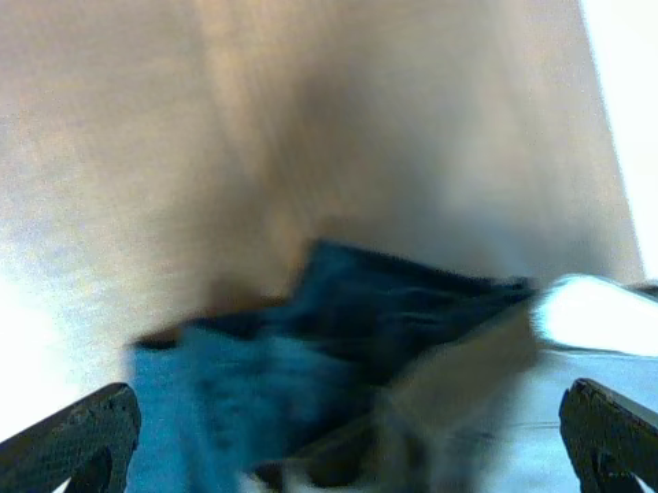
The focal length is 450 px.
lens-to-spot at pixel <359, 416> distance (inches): 8
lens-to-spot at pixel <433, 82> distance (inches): 12
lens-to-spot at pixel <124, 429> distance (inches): 4
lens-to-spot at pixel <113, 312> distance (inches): 8
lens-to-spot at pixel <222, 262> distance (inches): 9
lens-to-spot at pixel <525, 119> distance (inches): 14
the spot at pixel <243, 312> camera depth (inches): 9
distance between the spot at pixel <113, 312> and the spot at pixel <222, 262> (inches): 2
